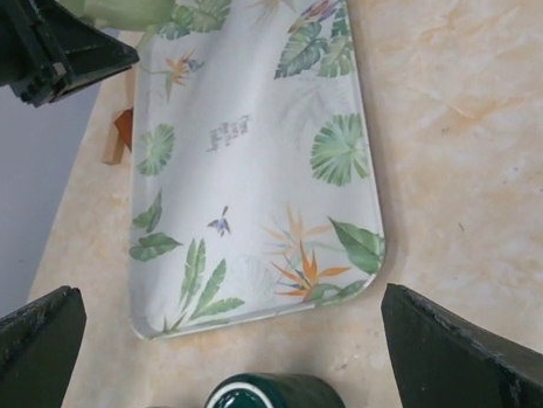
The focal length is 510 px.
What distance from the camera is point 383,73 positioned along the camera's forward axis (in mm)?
475

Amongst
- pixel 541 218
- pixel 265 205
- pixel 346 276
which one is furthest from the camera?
pixel 265 205

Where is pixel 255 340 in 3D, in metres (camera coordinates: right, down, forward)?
(-0.016, 0.127, 0.465)

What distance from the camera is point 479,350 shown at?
0.314 feet

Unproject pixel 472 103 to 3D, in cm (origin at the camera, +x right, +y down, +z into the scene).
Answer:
(16.0, -8.0, 41.6)

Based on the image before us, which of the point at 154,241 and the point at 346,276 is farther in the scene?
the point at 154,241

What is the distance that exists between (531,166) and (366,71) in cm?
17.9

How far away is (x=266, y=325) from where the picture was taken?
464mm

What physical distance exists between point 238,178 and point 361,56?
170 millimetres

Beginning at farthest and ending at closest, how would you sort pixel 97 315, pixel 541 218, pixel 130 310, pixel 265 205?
pixel 97 315
pixel 130 310
pixel 265 205
pixel 541 218

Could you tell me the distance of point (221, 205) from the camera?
0.53 metres

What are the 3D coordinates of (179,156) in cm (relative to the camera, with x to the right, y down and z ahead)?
(-11.0, -5.6, 59.7)

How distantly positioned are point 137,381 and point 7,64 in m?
0.34

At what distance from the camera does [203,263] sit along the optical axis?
1.722 feet

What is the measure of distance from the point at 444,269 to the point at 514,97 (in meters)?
0.14

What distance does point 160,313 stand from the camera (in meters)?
0.54

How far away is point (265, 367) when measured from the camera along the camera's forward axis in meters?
0.45

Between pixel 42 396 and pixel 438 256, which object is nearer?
pixel 42 396

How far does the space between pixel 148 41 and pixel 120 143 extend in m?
0.14

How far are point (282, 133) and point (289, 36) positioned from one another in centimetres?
11.6

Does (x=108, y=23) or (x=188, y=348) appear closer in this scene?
(x=108, y=23)

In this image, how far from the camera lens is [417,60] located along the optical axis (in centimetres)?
45.8

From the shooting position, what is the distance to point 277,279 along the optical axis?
0.47 metres
